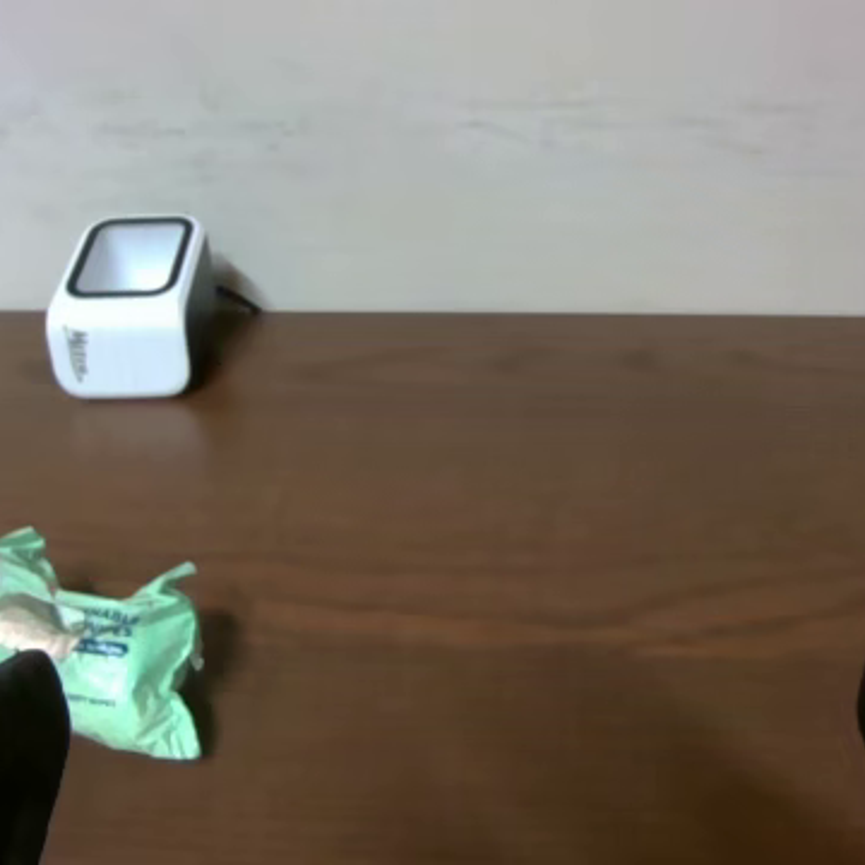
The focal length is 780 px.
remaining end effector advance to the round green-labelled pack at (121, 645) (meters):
0.14
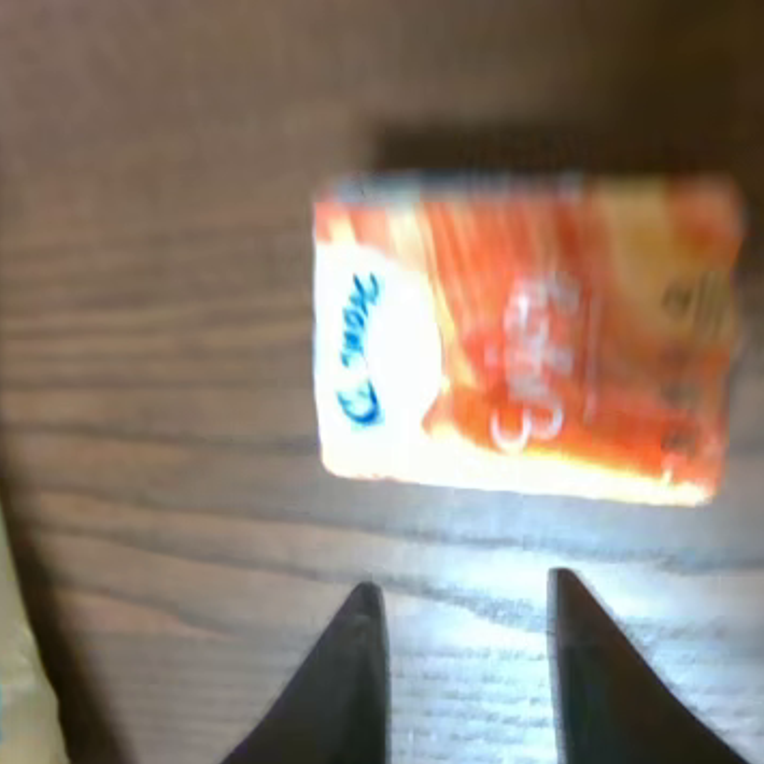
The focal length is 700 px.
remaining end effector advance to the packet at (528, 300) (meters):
0.04
